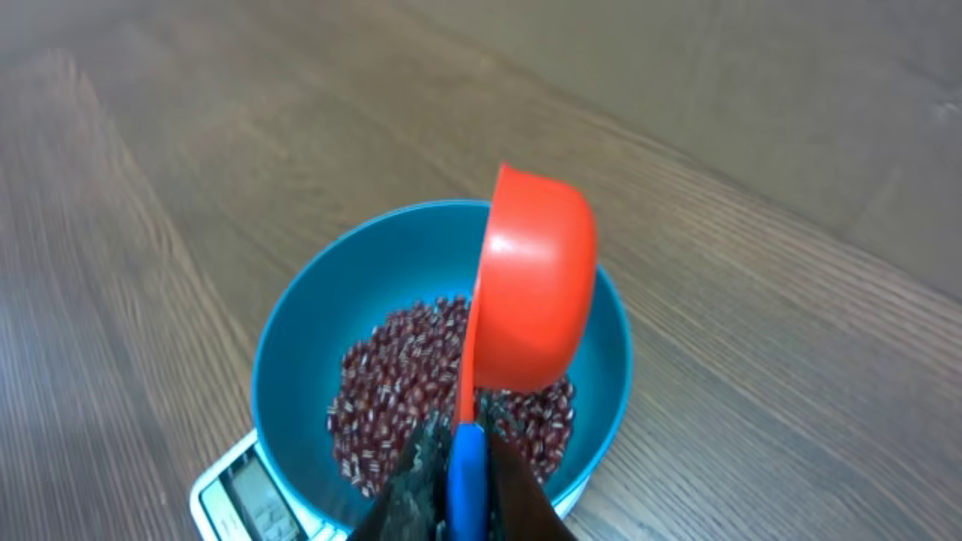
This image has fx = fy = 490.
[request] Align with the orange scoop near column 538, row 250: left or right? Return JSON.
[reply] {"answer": "right"}
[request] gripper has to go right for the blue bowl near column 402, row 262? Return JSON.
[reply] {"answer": false}
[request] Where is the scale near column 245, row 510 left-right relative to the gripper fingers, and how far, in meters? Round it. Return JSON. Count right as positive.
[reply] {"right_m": -0.13}
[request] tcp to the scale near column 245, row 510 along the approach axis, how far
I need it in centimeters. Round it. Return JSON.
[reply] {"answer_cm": 11}
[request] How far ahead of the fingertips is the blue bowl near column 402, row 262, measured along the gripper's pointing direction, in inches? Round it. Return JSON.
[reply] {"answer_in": 7}
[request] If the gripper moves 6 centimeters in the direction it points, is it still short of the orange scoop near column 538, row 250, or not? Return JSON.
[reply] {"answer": false}
